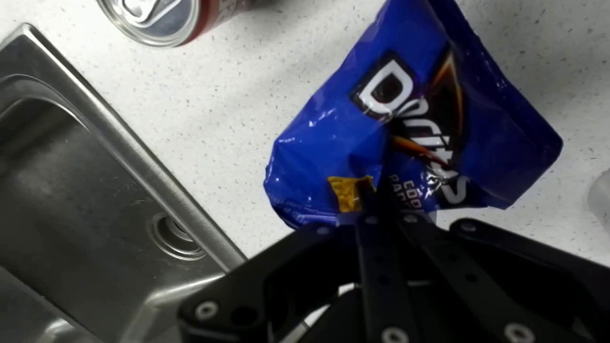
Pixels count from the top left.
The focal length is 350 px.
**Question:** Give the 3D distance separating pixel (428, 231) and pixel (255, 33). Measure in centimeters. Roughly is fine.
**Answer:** 21

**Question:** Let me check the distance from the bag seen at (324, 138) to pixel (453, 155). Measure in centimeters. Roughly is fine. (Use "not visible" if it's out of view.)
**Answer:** 5

